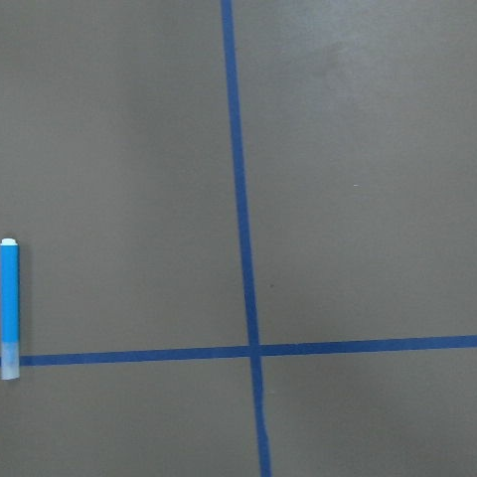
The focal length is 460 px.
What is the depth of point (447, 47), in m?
0.374
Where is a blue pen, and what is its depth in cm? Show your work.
Pixel: (9, 248)
Opposite edges: (9, 238), (10, 379)
Size in pixels = √((10 - 9)² + (379 - 238)²) = 141 px
Real size ≈ 13.4 cm
Distance = focal length × real size / size in pixels = 460 × 13.4 / 141 = 43.7 cm
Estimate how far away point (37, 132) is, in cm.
43.3
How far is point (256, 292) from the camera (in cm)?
40.2
